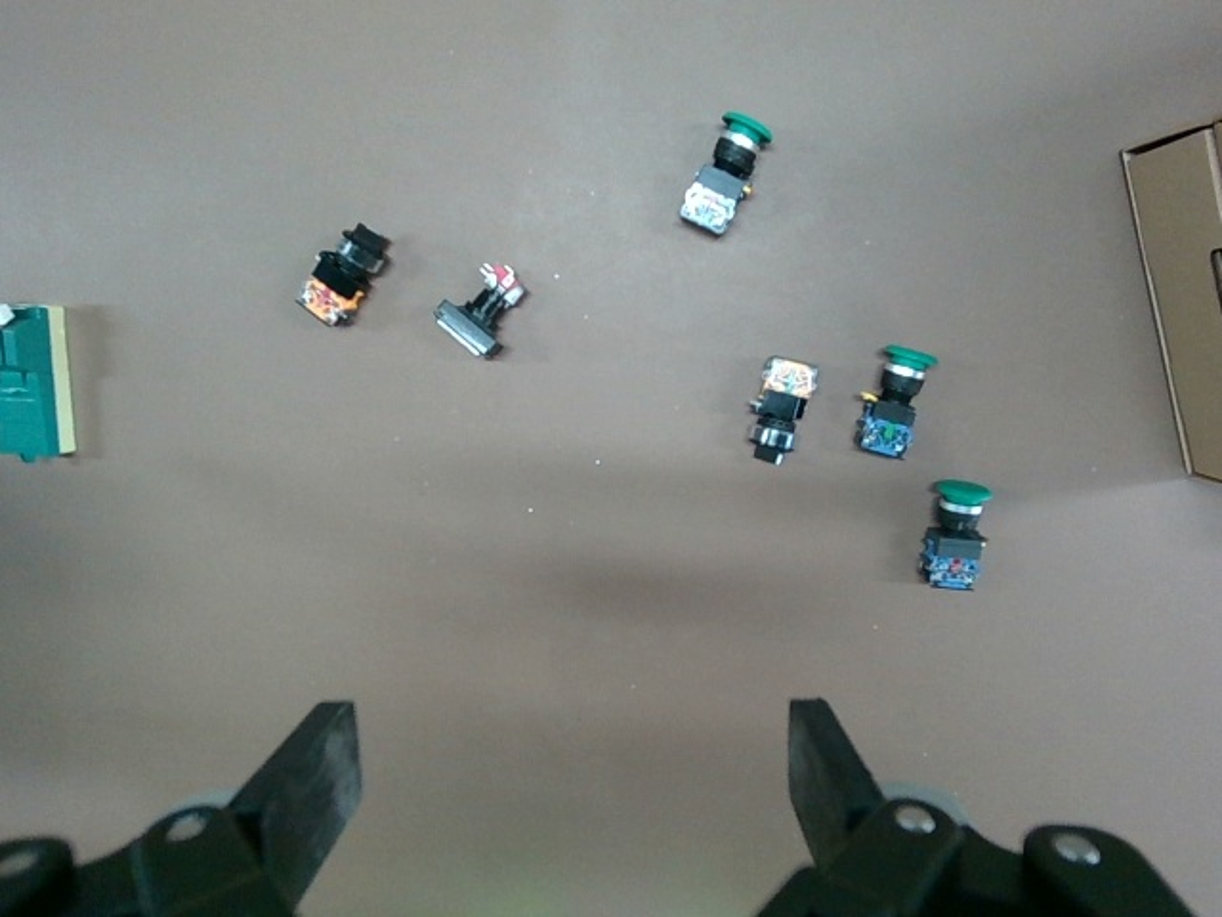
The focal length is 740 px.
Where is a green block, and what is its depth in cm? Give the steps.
Location: (35, 390)
Endpoints: (38, 306), (38, 457)
Size in the image = 457 − 306 = 151 px
True size ≈ 12.0 cm
Depth = focal length × true size ÷ size in the image = 740 × 12.0 ÷ 151 = 58.8 cm
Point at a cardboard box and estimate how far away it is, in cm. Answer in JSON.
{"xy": [1173, 172], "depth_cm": 47.3}
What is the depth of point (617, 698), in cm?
61.7
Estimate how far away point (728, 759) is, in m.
0.618
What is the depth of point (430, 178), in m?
0.556
